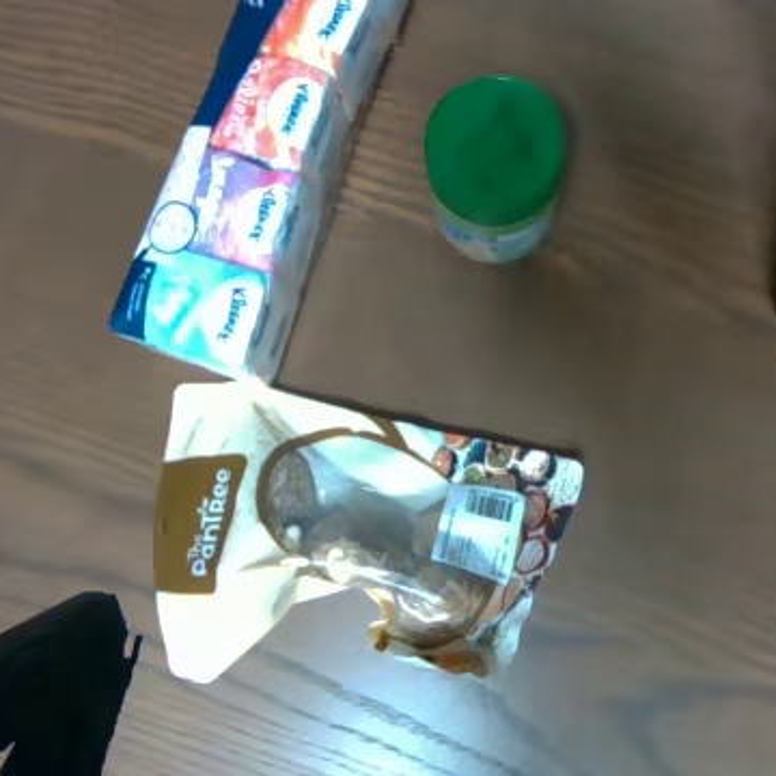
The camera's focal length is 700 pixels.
From the camera's view, is it untrue that the green lid is not to the right of the crumpled beige pouch?
Yes
Horizontally in the camera view, the space between the crumpled beige pouch and the green lid lies on which side of the green lid, right or left?
Left
In top-left-origin pixel coordinates, is the y of the crumpled beige pouch minus the y of the green lid positive or negative?
Positive
